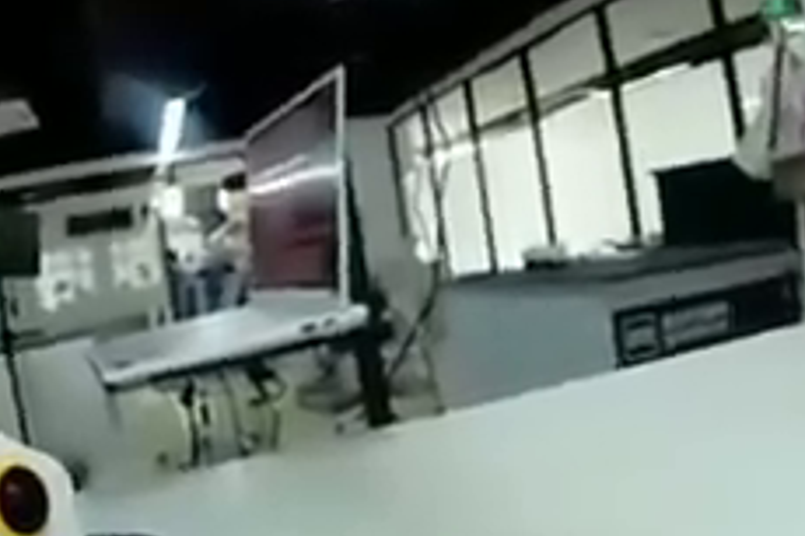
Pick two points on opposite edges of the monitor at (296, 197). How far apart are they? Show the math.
Real size ≈ 22.6 cm
Edge pixels: (294, 100), (298, 293)
Apparent size = √((298 - 294)² + (293 - 100)²) = 193 px
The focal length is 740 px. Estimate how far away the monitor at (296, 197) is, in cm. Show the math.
Distance = focal length · real size / apparent size = 740 · 22.6 / 193 = 86.7 cm
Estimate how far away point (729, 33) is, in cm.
393.9
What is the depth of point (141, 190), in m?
5.11
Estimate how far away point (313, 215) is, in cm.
78.2
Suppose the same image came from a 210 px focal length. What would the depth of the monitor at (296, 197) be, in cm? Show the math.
Distance = focal length · real size / apparent size = 210 · 22.6 / 193 = 24.6 cm
